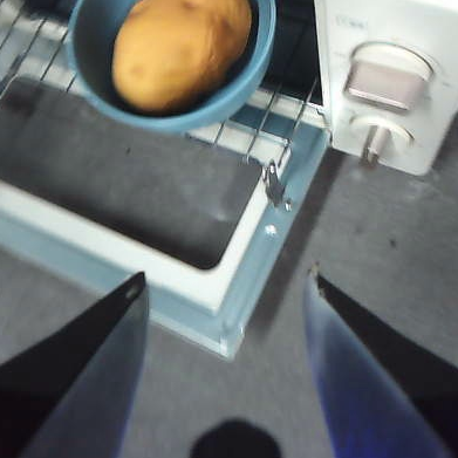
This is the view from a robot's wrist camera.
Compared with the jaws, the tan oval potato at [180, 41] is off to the left.
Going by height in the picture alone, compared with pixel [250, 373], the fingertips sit higher.
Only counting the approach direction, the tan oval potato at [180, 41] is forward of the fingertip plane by 16.6 centimetres.
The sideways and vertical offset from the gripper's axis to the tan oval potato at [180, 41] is 2.4 centimetres left and 4.2 centimetres up.
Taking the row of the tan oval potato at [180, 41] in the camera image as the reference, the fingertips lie below it.
